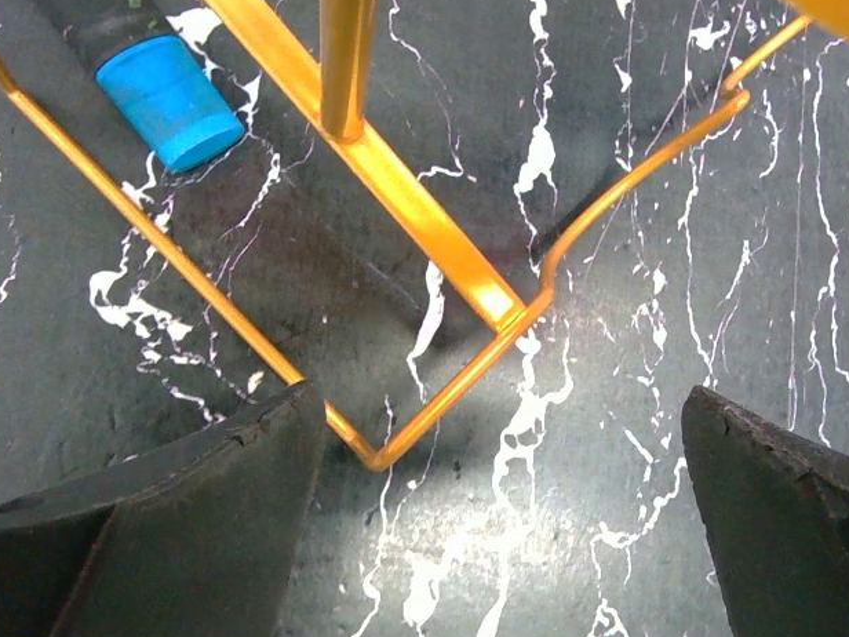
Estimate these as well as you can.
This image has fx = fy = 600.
With the gripper as reference, the blue marker at (x=115, y=28) sits to the left.
Relative to my fingers, the blue cap at (x=150, y=79) is on my left.
Looking down the gripper's axis, the fingertips are behind the blue cap at (x=150, y=79) by 0.08 m.
The along-axis distance from the fingertips to the blue marker at (x=115, y=28) works out to 0.09 m.
